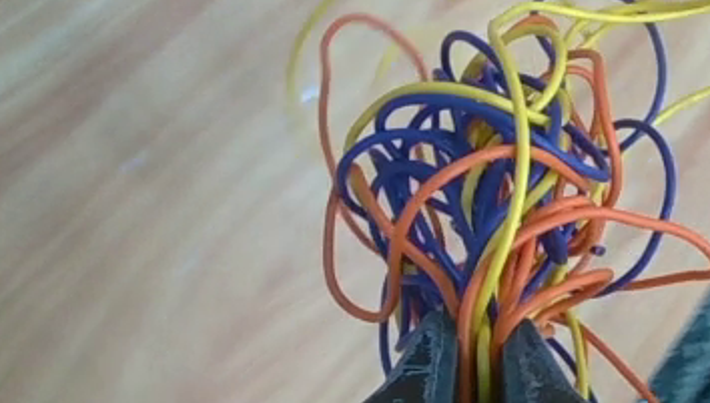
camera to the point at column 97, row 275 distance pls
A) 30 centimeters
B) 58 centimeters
A
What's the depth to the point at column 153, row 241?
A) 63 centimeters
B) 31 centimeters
B
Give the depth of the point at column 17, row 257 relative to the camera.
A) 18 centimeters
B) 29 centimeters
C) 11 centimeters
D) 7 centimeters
B
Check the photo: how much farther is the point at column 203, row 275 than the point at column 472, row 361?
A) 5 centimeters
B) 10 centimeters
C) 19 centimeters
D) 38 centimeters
C
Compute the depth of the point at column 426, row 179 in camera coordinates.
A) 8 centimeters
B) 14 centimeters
B
